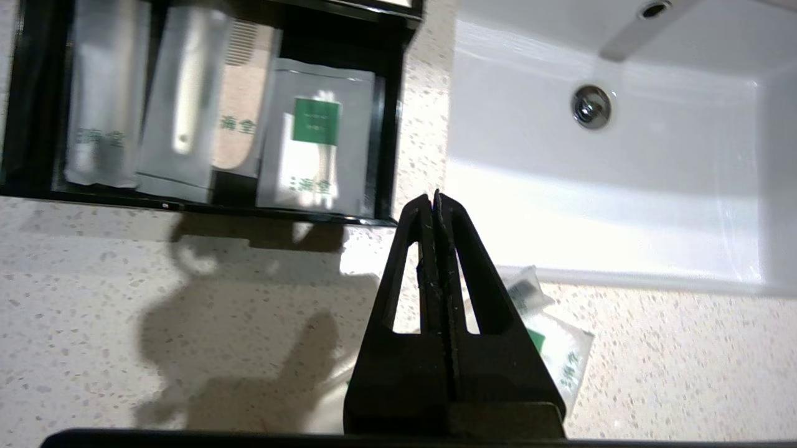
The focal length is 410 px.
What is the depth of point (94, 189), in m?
0.23
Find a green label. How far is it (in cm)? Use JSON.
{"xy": [314, 112], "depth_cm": 26.8}
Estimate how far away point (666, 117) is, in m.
0.53
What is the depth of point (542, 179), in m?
0.49
